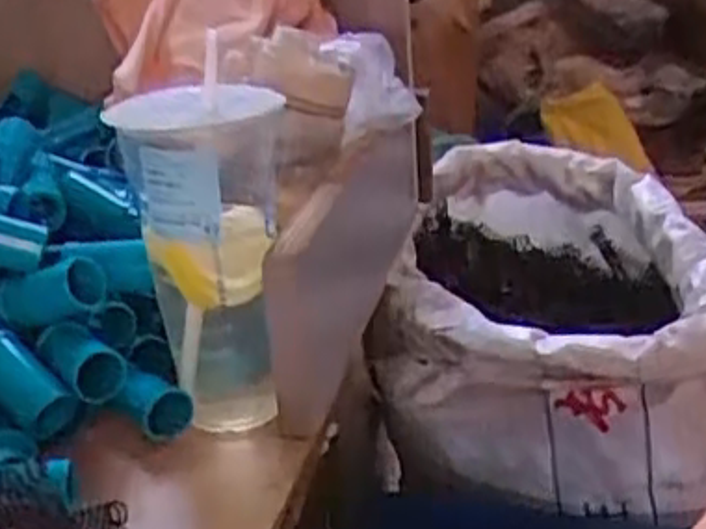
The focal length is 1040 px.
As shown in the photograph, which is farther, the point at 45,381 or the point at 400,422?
the point at 400,422

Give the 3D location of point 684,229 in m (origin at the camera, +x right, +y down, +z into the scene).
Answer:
(0.307, -0.033, 0.947)

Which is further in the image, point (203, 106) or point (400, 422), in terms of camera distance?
point (400, 422)

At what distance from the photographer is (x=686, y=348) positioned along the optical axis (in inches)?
28.18

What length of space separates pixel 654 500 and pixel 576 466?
0.071m

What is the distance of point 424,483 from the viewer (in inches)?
30.95

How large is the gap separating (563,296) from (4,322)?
735 millimetres

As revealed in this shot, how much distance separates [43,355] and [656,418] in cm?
41.7

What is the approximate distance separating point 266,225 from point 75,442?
0.502 ft

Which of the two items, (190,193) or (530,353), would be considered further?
(530,353)

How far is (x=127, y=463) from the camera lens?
1.862 ft

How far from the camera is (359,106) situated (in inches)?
30.64

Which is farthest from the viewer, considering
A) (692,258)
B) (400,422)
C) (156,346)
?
(692,258)

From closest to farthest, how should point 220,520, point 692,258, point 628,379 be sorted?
point 220,520
point 628,379
point 692,258

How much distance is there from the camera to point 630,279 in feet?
3.646

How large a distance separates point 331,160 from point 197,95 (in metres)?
0.240

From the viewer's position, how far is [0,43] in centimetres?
91.6

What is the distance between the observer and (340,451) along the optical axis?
788 millimetres

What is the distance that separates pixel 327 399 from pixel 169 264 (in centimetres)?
27.7

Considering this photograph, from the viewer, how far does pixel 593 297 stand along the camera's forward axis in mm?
1134

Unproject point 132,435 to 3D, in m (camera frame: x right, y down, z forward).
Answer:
(-0.120, 0.093, 0.576)

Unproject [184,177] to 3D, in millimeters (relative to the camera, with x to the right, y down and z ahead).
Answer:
(-84, -44, 531)

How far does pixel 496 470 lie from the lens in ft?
2.524
